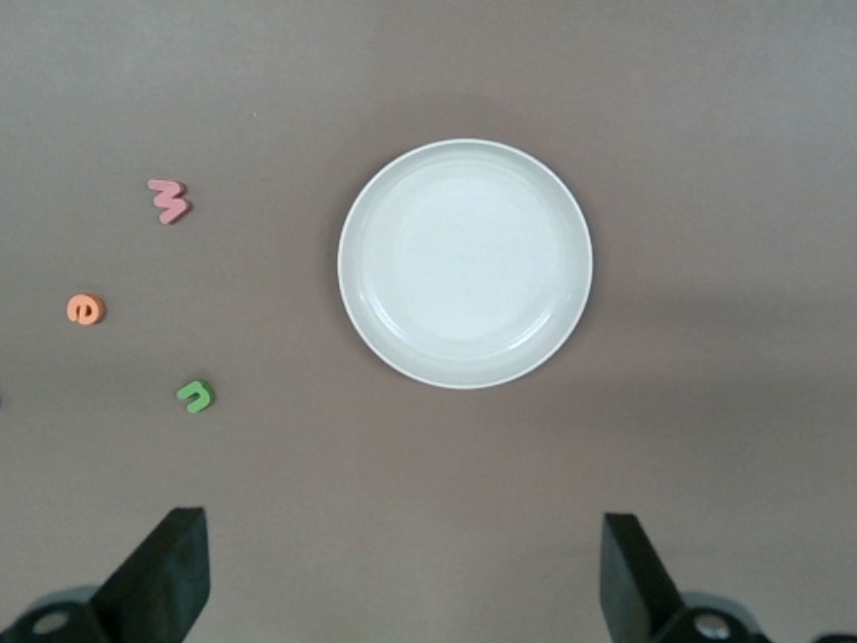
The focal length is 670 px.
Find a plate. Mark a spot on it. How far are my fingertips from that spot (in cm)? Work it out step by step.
Where the fingertips would meet: at (410, 527), depth ~ 16.4 cm
Plate: at (463, 245), depth ~ 54.0 cm
Ahead = object depth - fingertip depth = 54.0 - 16.4 = 37.6 cm
Right of the fingertips ~ 1.8 cm
Down from the fingertips ~ -9.0 cm
Total distance = sqrt(ahead**2 + right**2 + down**2) = sqrt(37.6**2 + 1.8**2 + (-9.0)**2) = 38.7 cm
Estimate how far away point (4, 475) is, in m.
0.586
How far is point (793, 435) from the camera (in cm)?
57.9
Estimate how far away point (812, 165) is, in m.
0.532
